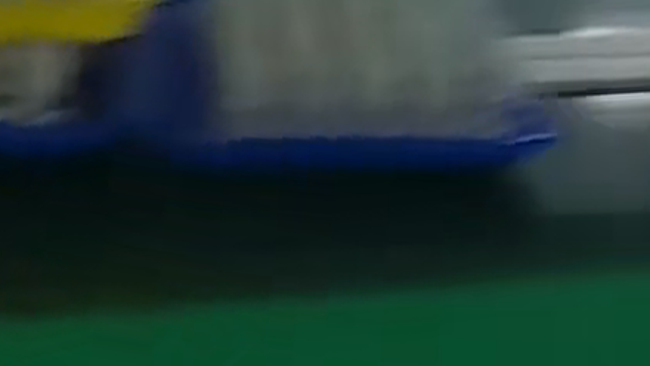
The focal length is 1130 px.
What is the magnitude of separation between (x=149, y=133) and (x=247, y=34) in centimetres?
10.0

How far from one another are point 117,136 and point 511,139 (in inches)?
9.11

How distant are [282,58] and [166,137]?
0.293 ft

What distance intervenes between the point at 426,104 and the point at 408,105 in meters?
0.011

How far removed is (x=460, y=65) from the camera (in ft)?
2.216

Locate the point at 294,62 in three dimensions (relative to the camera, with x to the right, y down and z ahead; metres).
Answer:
(-0.018, -0.070, 0.657)

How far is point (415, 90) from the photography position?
659 millimetres

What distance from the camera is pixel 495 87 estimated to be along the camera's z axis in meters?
0.677

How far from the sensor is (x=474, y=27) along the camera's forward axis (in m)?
0.710

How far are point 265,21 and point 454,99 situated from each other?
0.414 ft

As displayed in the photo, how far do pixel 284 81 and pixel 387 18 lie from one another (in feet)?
0.326

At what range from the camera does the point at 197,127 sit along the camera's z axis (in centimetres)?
61.8

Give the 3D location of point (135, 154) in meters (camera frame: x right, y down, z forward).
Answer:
(-0.105, -0.016, 0.627)

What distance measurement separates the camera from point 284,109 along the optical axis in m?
0.638

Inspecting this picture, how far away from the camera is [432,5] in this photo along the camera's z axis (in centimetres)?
71.8

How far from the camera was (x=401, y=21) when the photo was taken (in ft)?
2.308

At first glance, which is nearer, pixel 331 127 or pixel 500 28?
pixel 331 127

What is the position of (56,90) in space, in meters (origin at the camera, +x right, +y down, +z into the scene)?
(-0.156, -0.054, 0.660)

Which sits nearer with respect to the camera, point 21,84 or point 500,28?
point 21,84

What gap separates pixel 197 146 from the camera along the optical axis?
0.615 meters
